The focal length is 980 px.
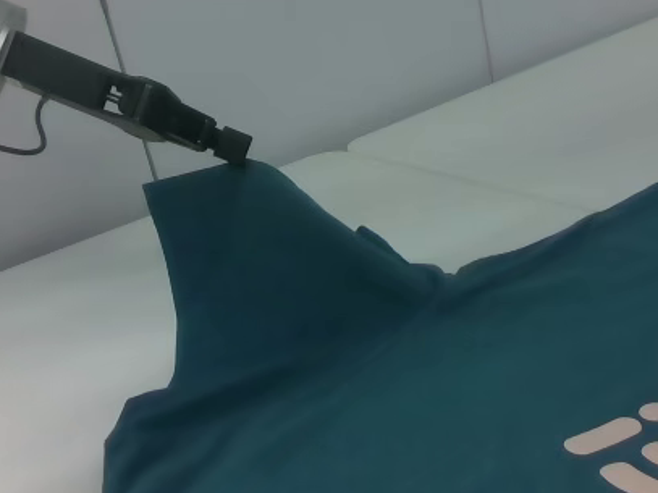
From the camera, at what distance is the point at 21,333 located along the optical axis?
689 mm

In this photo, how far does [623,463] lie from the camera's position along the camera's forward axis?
405 mm

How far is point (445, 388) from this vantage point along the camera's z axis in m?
0.487

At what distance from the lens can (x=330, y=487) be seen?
432 mm

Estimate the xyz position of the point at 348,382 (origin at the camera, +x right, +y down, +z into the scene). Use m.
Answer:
(0.010, 0.070, 0.512)

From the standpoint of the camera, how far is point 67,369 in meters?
0.618

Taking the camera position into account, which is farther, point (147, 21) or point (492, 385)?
point (147, 21)

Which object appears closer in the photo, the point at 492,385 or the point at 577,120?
the point at 492,385

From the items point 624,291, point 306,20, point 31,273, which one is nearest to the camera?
point 624,291

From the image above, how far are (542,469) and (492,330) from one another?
0.128 metres

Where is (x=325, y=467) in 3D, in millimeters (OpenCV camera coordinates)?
(-2, 99, 446)

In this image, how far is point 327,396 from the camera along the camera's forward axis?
50.2 centimetres

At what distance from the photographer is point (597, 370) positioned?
1.552 feet

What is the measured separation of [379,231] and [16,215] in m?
0.334

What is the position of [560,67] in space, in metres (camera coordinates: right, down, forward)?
(0.244, -0.190, 1.036)

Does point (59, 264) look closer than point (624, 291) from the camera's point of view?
No

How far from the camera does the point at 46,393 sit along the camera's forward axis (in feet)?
1.944

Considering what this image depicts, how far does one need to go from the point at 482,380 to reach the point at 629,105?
17.94 inches

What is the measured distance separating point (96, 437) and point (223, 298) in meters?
0.101

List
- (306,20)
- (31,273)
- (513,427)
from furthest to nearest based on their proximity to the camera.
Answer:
(306,20), (31,273), (513,427)

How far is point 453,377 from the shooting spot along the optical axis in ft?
1.625

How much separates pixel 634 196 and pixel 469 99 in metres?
0.363

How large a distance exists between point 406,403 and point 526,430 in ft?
0.212
